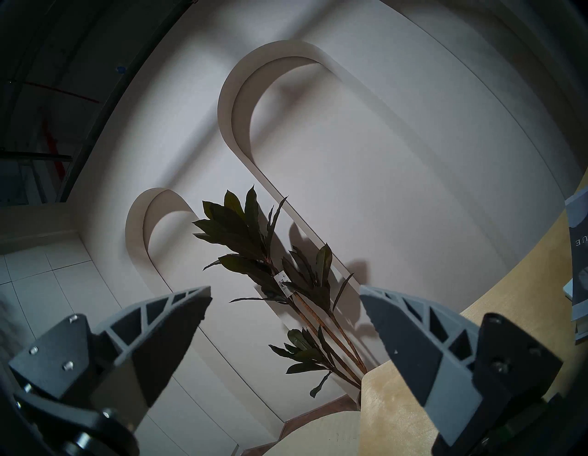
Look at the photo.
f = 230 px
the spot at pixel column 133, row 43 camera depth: 248.6 centimetres.
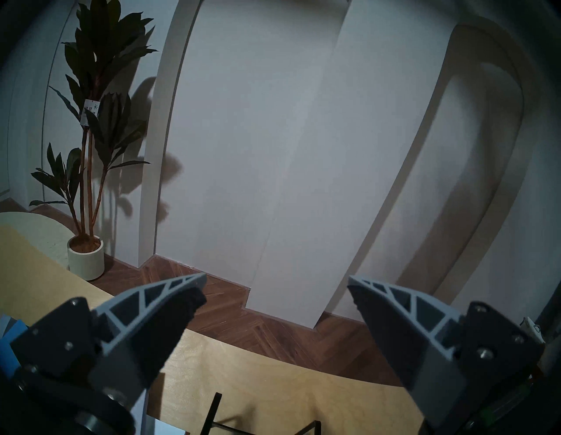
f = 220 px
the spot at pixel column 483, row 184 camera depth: 112.8 centimetres.
